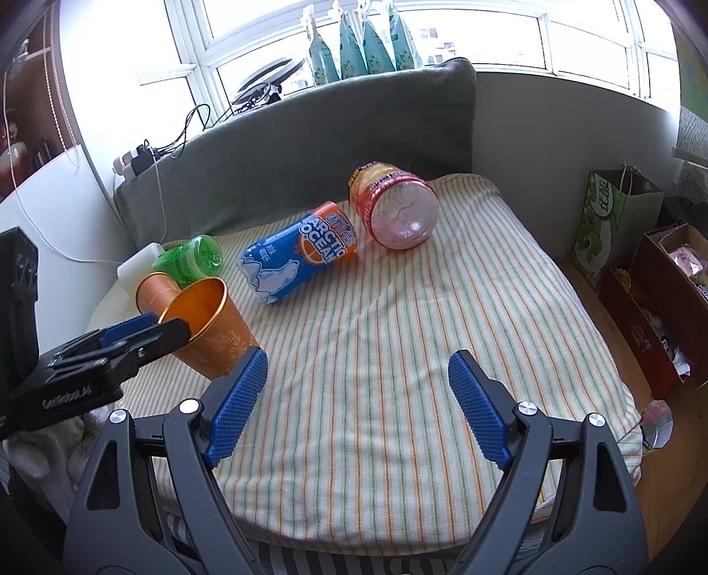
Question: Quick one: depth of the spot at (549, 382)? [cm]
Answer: 14.4 centimetres

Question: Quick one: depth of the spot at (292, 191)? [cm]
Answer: 46.8 centimetres

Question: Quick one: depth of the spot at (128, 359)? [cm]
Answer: 10.0 centimetres

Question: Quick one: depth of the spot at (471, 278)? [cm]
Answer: 23.9 centimetres

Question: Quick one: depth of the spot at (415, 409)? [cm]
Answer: 16.7 centimetres

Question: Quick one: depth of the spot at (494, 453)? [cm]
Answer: 6.3 centimetres

